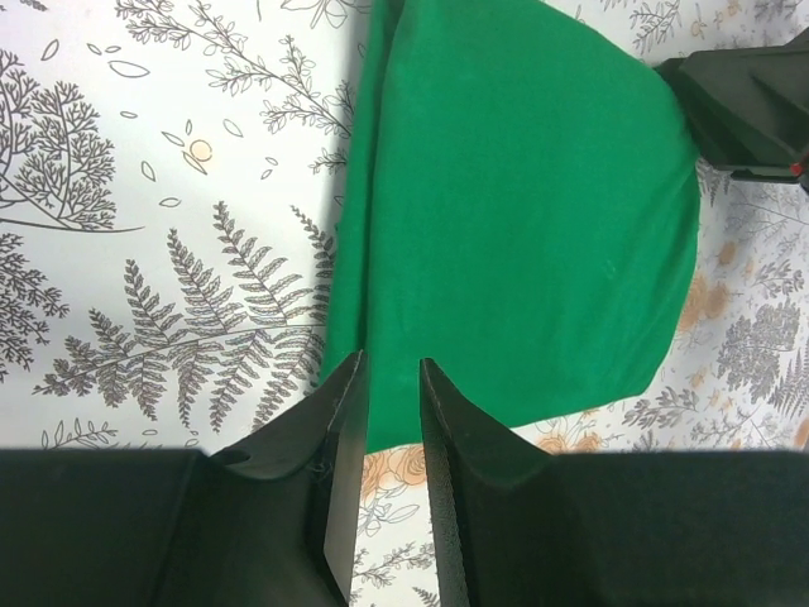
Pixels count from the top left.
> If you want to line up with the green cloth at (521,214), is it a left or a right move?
right
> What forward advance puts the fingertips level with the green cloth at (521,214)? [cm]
roughly 11.0 cm
